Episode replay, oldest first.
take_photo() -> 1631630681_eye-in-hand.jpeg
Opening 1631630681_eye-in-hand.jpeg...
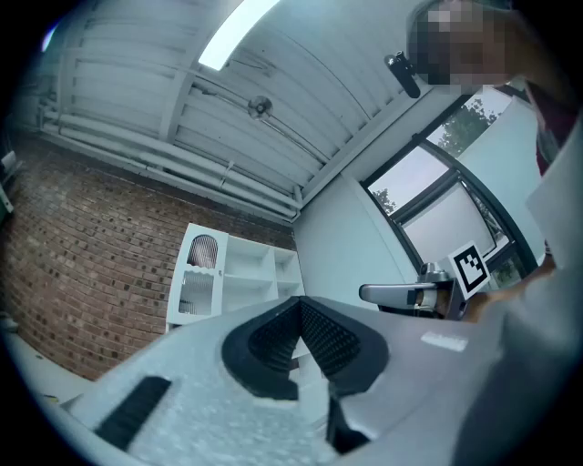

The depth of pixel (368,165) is 147.3 cm.
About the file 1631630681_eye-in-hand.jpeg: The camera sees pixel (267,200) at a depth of 157.5 cm.
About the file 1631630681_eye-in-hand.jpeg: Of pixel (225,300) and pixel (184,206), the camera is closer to pixel (225,300).
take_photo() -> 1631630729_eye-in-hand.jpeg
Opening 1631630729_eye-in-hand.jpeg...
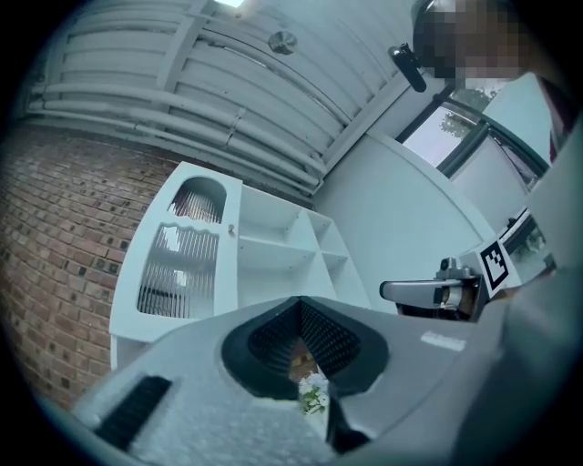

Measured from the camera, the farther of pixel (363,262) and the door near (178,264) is pixel (363,262).
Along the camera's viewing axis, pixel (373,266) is 97.7 cm out.
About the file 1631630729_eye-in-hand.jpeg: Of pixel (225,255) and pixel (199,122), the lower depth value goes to pixel (225,255).
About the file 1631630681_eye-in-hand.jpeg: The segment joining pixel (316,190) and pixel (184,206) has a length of 158.1 cm.
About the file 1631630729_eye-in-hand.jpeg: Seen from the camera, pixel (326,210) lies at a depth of 153.3 cm.
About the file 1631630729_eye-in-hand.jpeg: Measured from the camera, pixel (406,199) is 85.9 cm away.
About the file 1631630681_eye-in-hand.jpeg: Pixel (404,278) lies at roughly 83.4 cm from the camera.
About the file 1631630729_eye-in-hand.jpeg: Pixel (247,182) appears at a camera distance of 120.8 cm.
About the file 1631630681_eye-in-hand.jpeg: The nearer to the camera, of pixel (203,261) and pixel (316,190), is pixel (203,261).
